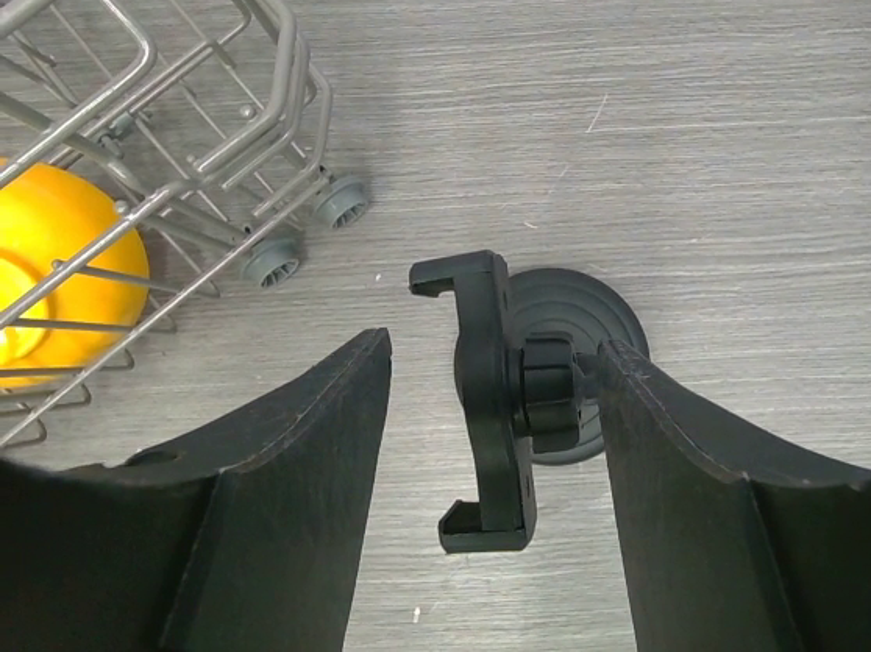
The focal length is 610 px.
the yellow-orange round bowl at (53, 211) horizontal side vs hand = left
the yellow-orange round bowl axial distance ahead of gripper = 11.1 cm
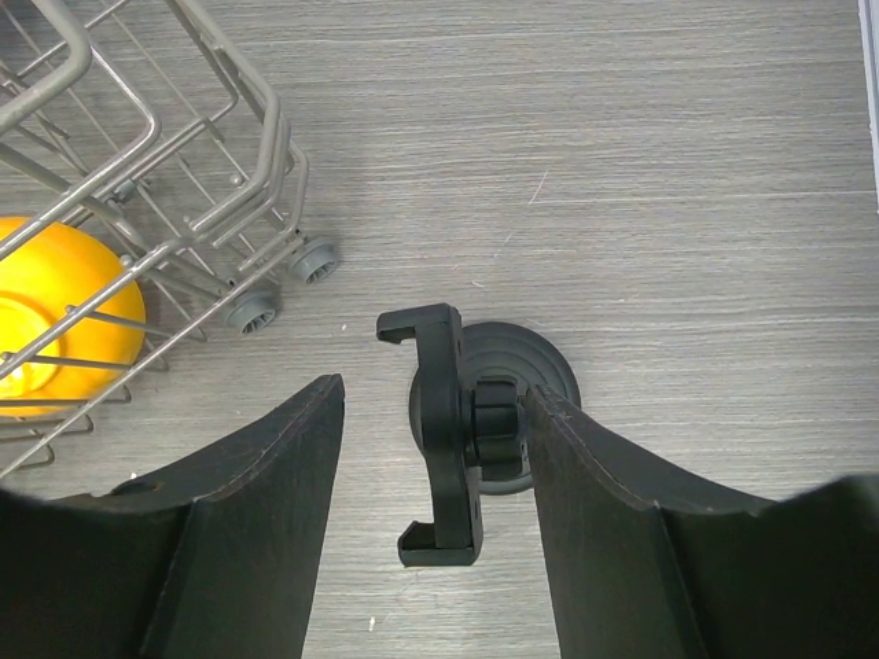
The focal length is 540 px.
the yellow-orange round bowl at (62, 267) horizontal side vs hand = left
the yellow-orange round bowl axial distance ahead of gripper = 11.5 cm
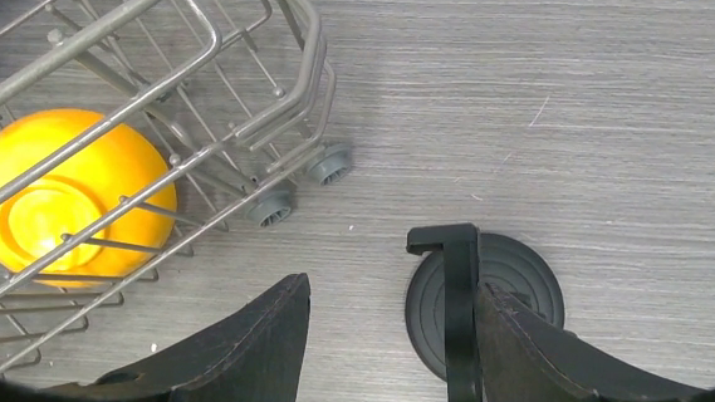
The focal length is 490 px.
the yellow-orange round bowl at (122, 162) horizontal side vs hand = left
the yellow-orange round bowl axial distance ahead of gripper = 12.7 cm
